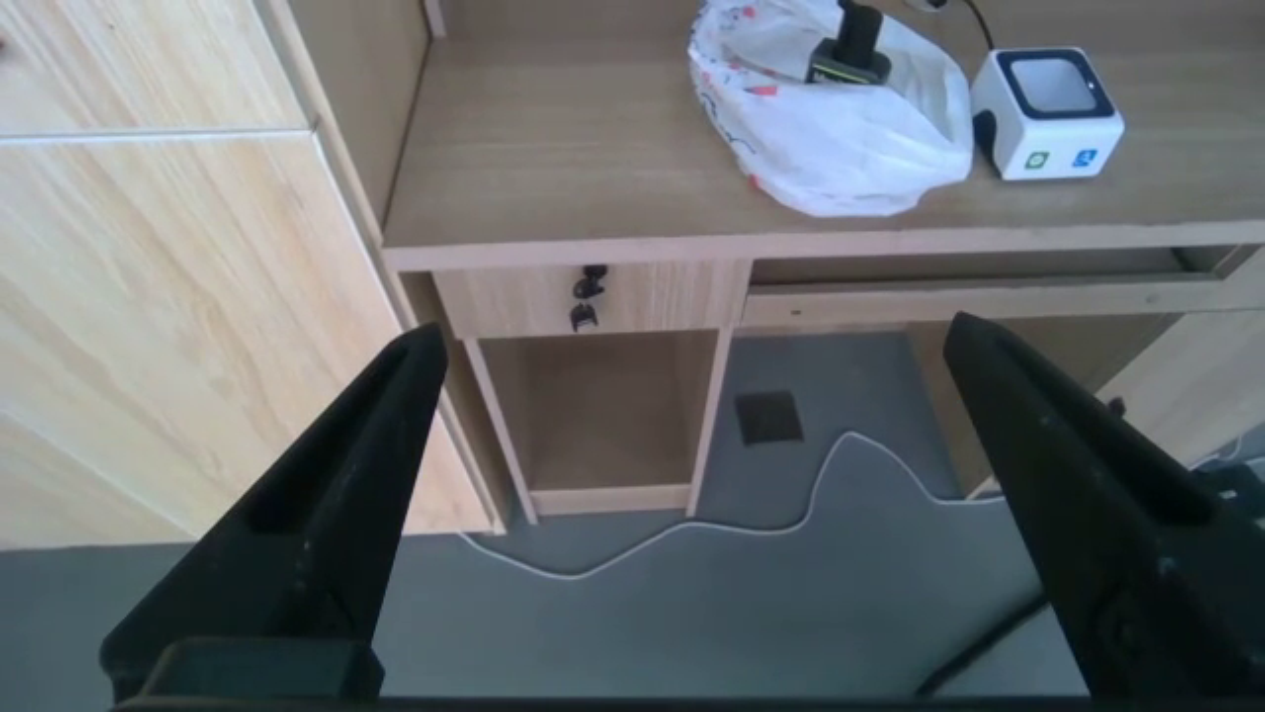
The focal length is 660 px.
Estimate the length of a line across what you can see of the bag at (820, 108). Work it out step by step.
Physical size ≈ 24.5 cm
Endpoints: (704, 108), (969, 108)
Apparent size = 969 - 704 = 265 px
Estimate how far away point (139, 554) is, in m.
1.06
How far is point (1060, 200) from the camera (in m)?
0.60
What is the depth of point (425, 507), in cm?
93.9
